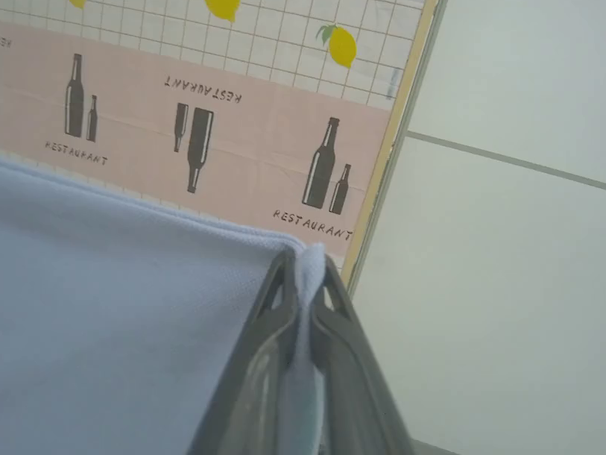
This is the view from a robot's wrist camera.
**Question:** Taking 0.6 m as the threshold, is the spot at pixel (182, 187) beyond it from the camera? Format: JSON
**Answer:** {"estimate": true}

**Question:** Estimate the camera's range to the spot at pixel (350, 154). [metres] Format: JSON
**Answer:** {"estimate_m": 0.752}

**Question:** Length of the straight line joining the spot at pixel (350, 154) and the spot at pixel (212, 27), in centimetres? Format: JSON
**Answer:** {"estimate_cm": 38.3}

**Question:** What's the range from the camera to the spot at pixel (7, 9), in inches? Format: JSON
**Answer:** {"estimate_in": 31.4}

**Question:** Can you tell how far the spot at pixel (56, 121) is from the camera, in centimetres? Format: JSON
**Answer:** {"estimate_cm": 84.8}

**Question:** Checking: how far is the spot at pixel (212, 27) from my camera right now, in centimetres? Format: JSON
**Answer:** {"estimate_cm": 74.1}

